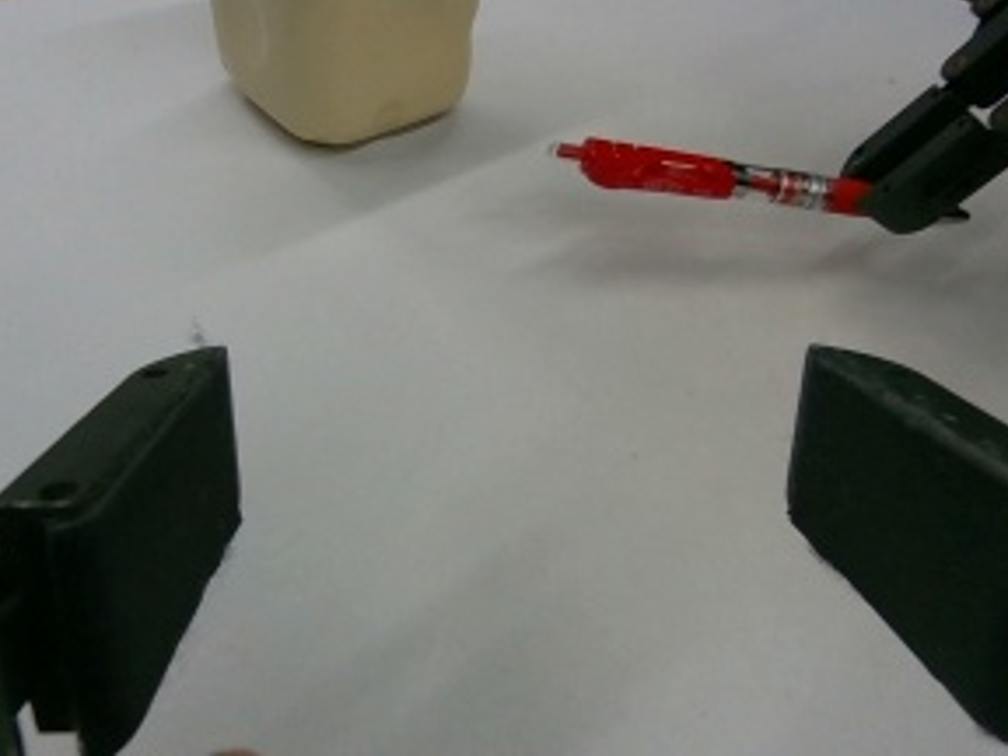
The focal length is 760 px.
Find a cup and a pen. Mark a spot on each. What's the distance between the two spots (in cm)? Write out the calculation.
Cup: at (348, 22), depth ~ 25.1 cm
Pen: at (694, 176), depth ~ 24.6 cm
Gap across the image ~ 12.4 cm
Depth gap = 25.1 - 24.6 = 0.5 cm
Distance = sqrt(gap across the image**2 + depth gap**2) = sqrt(12.4**2 + 0.5**2) = 12.4 cm
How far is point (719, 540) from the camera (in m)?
0.19
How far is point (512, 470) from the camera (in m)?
0.20
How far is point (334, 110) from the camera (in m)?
0.28
